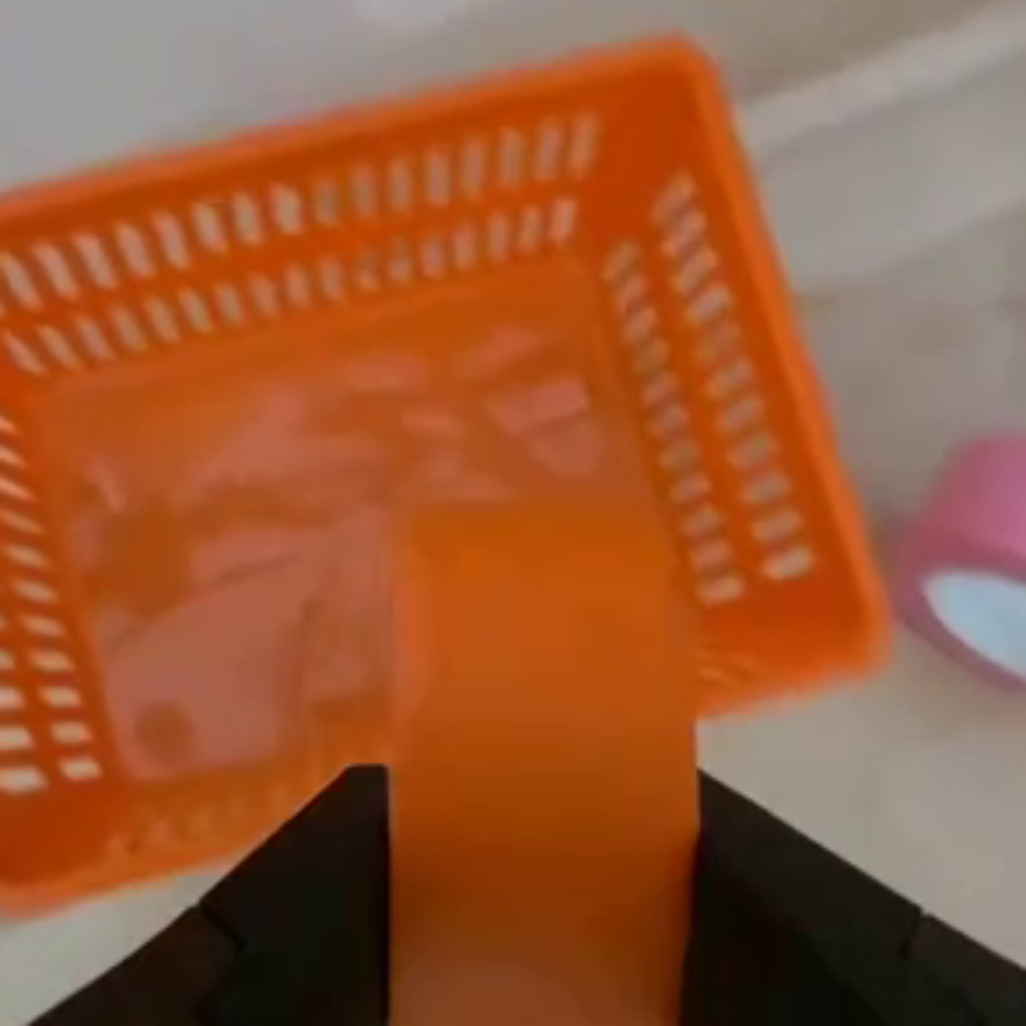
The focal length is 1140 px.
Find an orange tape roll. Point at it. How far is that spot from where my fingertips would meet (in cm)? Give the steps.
Where the fingertips would meet: pixel (518, 819), depth ≈ 11.0 cm
Orange tape roll: pixel (548, 747), depth ≈ 8.8 cm
Ahead = object depth - fingertip depth = 8.8 - 11.0 = -2.2 cm
Right of the fingertips ≈ 0.0 cm
Down from the fingertips ≈ -0.9 cm
Distance = √(ahead² + right² + down²) = √((-2.2)² + 0.0² + (-0.9)²) = 2.4 cm
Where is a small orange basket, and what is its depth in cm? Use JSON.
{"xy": [313, 327], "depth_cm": 23.8}
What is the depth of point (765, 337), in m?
0.191
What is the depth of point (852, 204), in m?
0.251
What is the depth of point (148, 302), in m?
0.218
